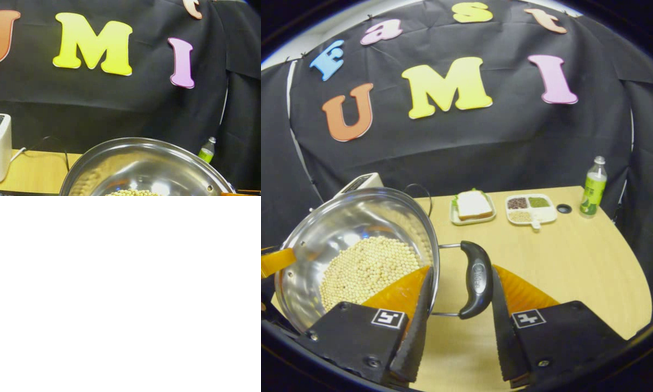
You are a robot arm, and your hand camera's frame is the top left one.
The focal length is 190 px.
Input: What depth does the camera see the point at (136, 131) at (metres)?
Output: I'd estimate 0.858 metres.
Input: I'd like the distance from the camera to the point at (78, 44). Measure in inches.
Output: 28.2 inches.
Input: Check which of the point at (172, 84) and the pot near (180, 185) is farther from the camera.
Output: The point at (172, 84) is further away.
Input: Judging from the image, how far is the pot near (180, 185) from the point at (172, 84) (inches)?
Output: Approximately 27.0 inches.
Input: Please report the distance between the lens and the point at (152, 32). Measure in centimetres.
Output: The depth is 86.5 centimetres.
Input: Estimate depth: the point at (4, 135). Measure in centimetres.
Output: Depth: 36.7 centimetres.
